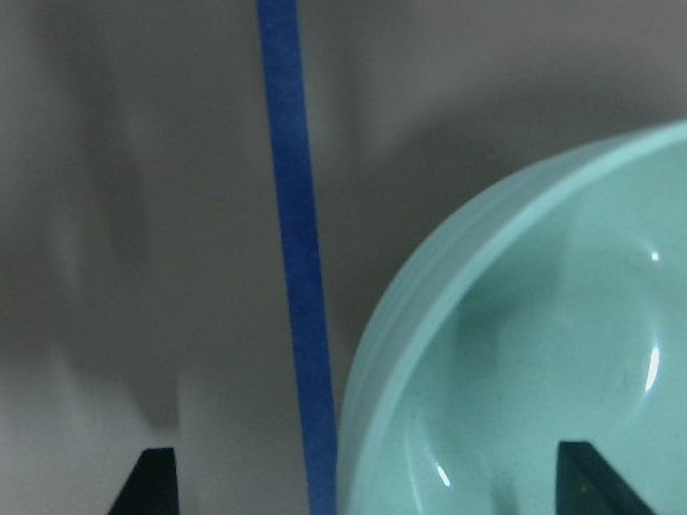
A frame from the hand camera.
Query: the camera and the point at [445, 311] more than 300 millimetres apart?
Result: No
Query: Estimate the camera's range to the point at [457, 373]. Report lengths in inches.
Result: Roughly 6.9 inches from the viewpoint.
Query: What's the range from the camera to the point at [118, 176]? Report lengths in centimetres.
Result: Somewhere near 16.0 centimetres.
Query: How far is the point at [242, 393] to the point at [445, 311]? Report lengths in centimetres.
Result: approx 6.9 centimetres
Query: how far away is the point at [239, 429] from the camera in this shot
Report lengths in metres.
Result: Around 0.184 metres.
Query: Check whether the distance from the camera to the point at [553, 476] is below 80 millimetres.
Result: No
